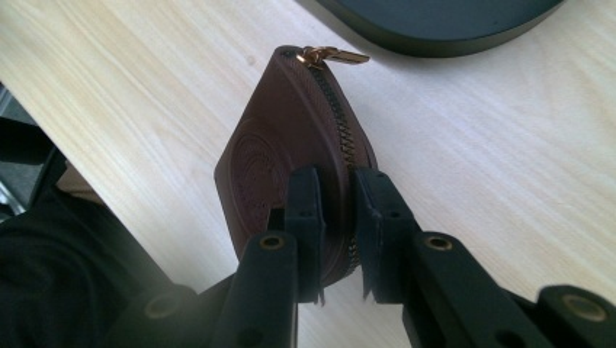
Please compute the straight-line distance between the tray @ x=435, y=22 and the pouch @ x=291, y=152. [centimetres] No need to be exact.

10 cm.

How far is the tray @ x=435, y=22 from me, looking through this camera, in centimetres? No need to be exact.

15 cm.

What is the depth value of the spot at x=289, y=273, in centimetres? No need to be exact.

6 cm.

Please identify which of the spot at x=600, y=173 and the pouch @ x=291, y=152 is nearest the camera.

The pouch @ x=291, y=152.

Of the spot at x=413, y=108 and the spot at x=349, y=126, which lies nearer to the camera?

The spot at x=349, y=126.

